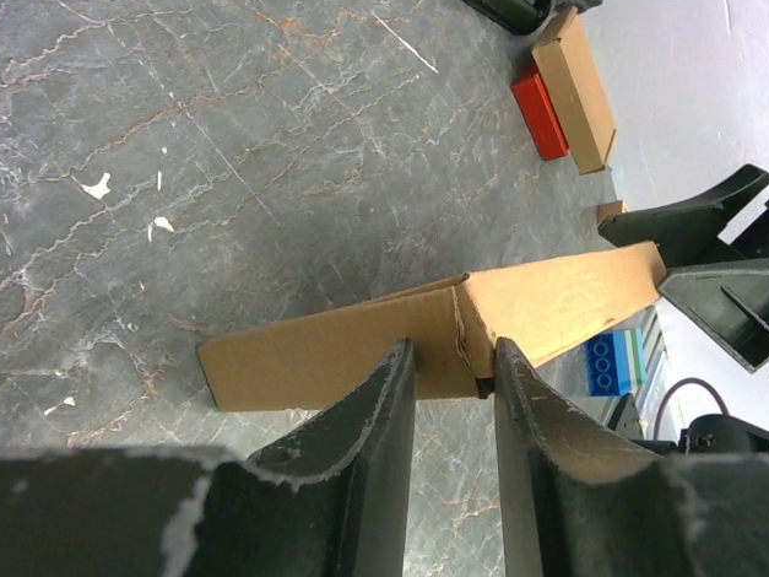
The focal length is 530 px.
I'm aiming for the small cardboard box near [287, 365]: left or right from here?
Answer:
The small cardboard box near [287, 365] lies to the gripper's left.
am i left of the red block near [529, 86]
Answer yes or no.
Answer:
Yes.
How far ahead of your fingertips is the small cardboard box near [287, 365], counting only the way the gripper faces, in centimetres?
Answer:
The remaining forward travel before the fingers are even with the small cardboard box near [287, 365] is 1.7 centimetres.
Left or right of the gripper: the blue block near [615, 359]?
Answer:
Measured against the claw, the blue block near [615, 359] lies right.
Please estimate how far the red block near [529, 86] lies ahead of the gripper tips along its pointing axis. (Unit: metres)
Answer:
Only counting the approach direction, the red block near [529, 86] is forward of the fingertip plane by 0.356 metres.
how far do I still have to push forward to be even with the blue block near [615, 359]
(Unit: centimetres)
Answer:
The fingertips would draw level with the blue block near [615, 359] after a forward move of 19.9 centimetres.
